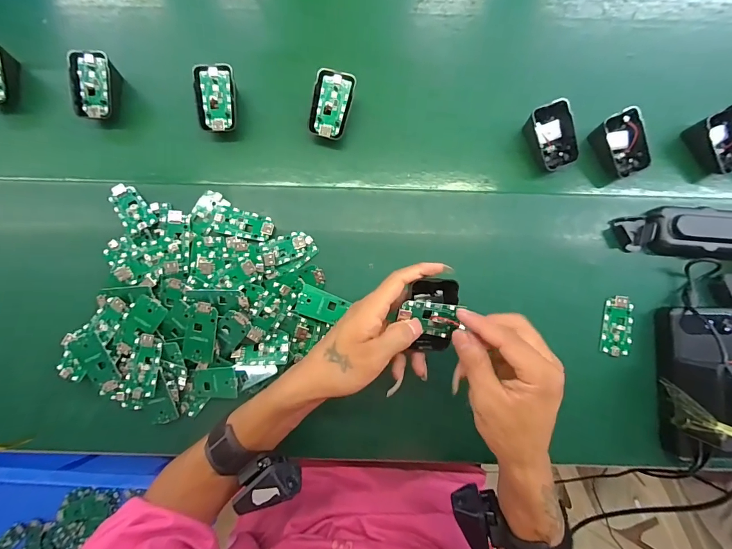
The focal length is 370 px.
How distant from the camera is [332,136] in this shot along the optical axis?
41.5 cm

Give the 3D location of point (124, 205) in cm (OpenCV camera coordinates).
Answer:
(-26.7, -7.6, 40.6)

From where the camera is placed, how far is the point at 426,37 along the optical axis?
476 millimetres

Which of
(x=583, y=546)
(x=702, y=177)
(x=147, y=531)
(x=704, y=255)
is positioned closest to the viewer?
(x=147, y=531)

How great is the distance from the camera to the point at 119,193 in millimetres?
407

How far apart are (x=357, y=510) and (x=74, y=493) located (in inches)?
23.07

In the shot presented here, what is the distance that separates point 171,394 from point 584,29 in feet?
2.110

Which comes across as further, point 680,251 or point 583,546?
point 583,546

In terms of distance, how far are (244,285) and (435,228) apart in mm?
216

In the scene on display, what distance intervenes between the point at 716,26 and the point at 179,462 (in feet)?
2.579

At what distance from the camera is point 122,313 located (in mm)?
384

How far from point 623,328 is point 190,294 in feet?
1.521

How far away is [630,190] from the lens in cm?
43.5

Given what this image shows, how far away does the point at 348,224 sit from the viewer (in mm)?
411

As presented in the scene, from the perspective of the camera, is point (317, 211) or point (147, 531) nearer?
point (147, 531)

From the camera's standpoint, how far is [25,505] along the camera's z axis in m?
0.829

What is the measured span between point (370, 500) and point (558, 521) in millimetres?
211

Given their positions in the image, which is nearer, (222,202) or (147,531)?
(147,531)

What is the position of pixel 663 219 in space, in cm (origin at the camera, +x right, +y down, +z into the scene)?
(32.4, -6.0, 40.1)

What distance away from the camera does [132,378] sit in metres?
0.375

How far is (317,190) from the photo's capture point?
1.375 ft

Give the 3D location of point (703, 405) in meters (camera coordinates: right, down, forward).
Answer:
(0.322, 0.125, 0.351)

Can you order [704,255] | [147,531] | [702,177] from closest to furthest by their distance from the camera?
[147,531] → [704,255] → [702,177]
